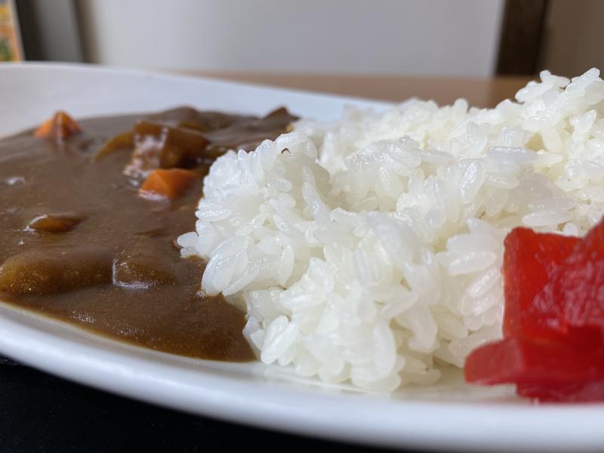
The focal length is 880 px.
**What's the distance from my viewpoint to the orange carrot piece @ (167, 183)? A rough figure will do.**
242 mm

**How far is the red pickled vegetable @ (529, 272) from me, looking through this camera? A rough figure will do.**
165 mm

